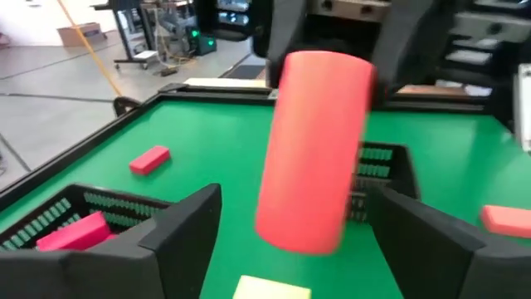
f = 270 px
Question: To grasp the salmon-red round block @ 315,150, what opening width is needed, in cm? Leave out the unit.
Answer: 3.2

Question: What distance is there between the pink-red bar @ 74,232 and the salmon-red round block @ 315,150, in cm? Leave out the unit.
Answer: 31.6

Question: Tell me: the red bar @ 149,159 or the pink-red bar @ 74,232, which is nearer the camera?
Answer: pink-red bar

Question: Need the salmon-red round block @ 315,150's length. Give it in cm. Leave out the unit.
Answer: 6.8

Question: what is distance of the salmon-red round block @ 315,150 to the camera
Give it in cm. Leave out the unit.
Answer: 8.9

